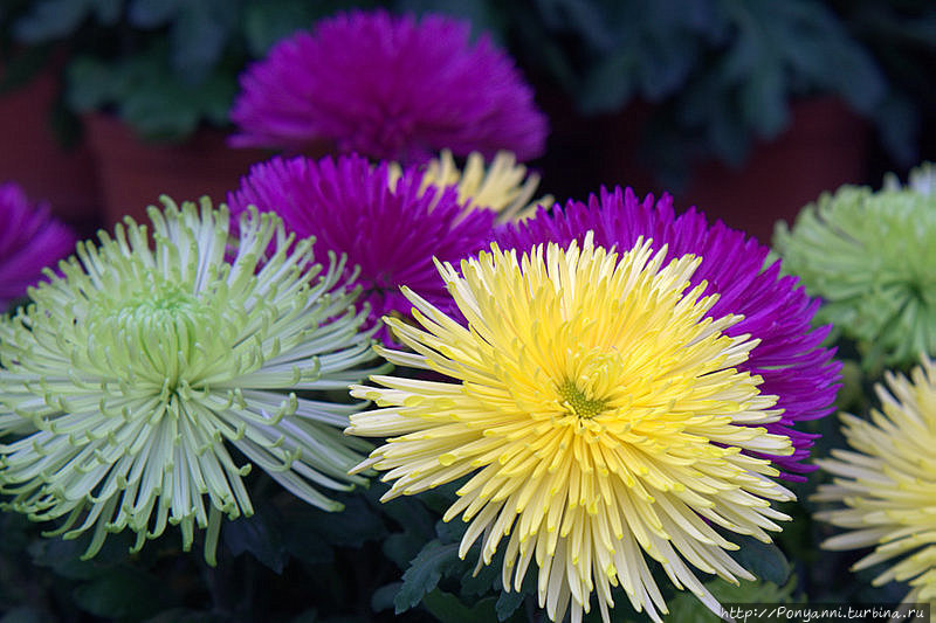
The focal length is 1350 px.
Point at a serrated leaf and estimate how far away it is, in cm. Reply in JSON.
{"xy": [426, 573], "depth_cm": 41.7}
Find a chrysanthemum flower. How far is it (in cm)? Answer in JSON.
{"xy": [734, 289], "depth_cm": 42.5}
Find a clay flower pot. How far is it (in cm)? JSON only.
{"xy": [162, 167], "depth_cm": 120.6}
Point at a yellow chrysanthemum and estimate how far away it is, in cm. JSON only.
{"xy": [486, 184], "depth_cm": 55.9}
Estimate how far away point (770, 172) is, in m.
1.332
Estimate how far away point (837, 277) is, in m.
0.541
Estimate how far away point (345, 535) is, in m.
0.464
